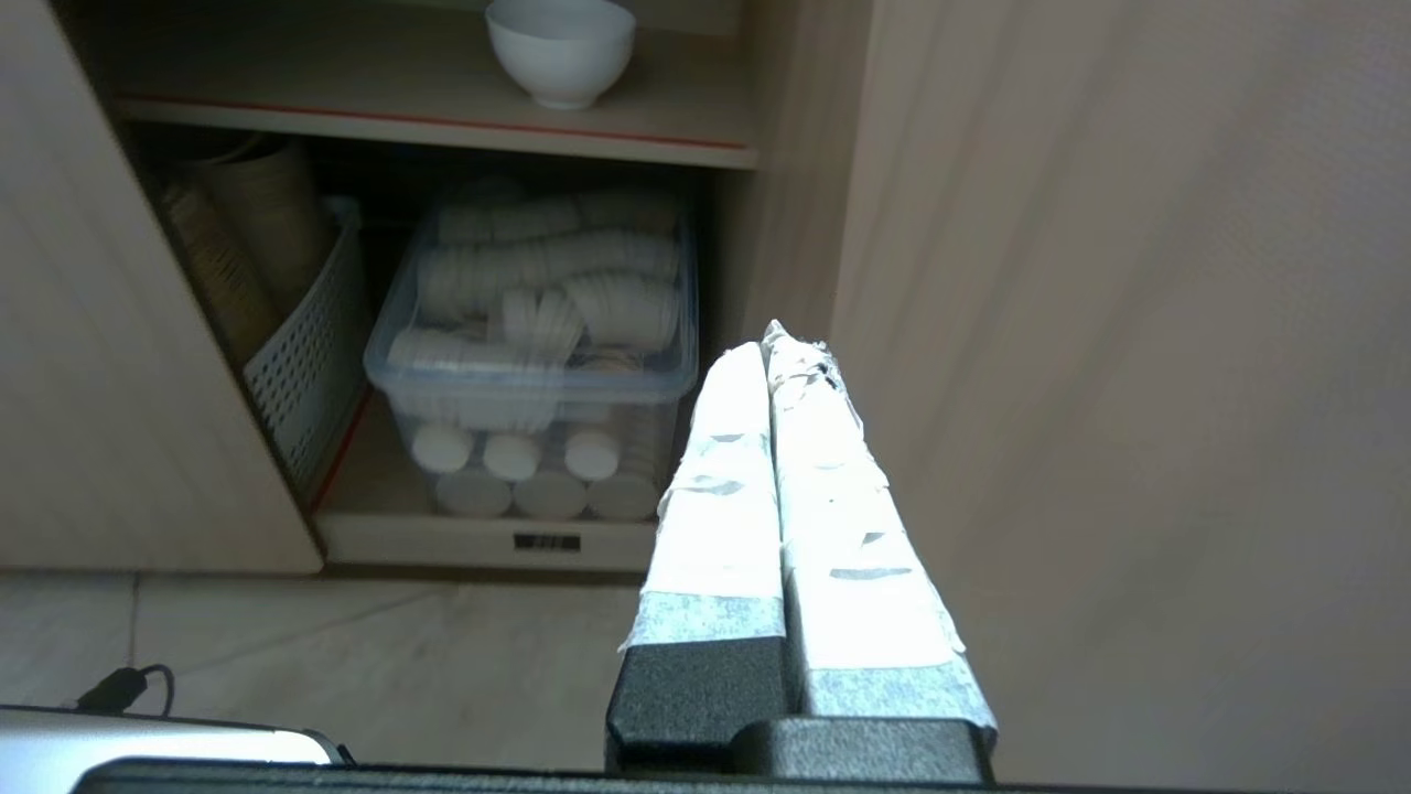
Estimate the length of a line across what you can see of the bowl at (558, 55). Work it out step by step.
Physical span ~ 10.1 cm
Edge pixels: (496, 55), (629, 55)
Apparent span = 629 - 496 = 133 px
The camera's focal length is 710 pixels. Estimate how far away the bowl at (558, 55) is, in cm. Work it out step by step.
Depth = focal length * physical span / apparent span = 710 * 10.1 / 133 = 53.9 cm
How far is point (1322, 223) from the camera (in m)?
0.12
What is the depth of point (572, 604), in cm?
80.6
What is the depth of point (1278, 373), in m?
0.13
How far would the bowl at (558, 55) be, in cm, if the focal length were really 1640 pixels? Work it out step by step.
Depth = focal length * physical span / apparent span = 1640 * 10.1 / 133 = 124.5 cm
